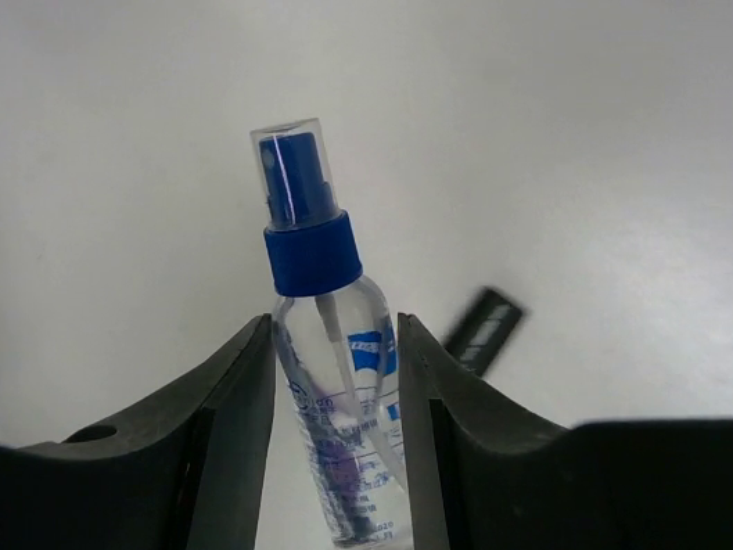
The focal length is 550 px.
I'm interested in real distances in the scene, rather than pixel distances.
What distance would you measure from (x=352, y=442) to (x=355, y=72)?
0.222 meters

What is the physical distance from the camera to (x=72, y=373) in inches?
13.41

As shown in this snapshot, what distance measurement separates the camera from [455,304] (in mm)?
288

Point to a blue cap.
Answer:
[313, 256]

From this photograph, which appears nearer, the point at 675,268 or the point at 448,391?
the point at 448,391

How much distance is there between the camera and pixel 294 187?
0.436 ft

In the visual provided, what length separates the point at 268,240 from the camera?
0.455ft

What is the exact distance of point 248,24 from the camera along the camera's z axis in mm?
317

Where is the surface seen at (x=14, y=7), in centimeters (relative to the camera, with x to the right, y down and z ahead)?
(-23.9, -18.2, 35.8)

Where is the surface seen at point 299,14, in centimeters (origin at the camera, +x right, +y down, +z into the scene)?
(-3.8, -15.0, 30.9)

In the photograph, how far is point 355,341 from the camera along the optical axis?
13.8 centimetres

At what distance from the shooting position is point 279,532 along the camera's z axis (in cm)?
30.9

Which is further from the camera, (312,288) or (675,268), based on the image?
(675,268)

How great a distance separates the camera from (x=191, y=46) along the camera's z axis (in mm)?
325

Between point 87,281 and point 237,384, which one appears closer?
point 237,384

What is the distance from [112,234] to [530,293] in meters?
0.249

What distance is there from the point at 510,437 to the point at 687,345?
0.236 m

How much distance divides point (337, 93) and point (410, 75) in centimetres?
4.2
